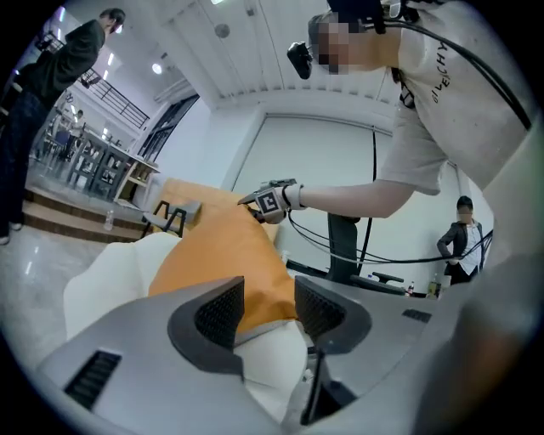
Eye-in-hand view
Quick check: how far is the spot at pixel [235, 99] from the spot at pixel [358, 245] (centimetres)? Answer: about 290.0 centimetres
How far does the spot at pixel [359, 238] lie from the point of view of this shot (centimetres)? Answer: about 115.7 centimetres
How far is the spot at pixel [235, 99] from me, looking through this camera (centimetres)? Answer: about 179.8 centimetres
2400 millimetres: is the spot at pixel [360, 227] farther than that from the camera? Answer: no
